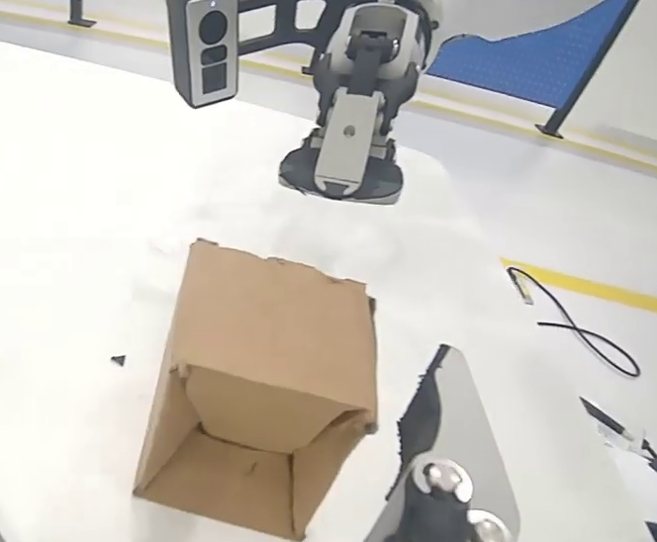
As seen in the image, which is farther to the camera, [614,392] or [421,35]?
[614,392]

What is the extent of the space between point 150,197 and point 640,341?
71.00 inches

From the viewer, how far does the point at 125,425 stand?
20.0 cm

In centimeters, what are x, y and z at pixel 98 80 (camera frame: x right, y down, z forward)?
(-25.6, -22.2, 51.4)

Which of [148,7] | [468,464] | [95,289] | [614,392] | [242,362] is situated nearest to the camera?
[468,464]

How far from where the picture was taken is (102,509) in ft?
0.541

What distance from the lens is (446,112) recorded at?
314.7 centimetres

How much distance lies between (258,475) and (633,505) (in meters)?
0.237

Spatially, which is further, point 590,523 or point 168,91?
point 168,91

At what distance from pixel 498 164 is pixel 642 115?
51.26 inches

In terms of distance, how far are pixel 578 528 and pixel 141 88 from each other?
1.817 feet

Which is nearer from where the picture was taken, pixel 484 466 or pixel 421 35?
pixel 484 466

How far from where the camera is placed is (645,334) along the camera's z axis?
181.1 centimetres

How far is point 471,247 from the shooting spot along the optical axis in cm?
49.6

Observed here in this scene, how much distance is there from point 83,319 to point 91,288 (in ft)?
0.094

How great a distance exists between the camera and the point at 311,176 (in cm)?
25.4

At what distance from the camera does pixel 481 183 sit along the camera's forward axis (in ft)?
7.960

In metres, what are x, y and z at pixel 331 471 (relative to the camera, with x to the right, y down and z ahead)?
(0.002, 0.071, 0.169)

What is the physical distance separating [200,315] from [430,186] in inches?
17.97

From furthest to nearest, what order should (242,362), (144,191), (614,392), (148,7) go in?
(148,7) > (614,392) > (144,191) > (242,362)

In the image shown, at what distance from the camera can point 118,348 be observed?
0.771ft

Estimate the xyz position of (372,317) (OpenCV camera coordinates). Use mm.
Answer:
(16, 18, 195)

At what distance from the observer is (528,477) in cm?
28.9
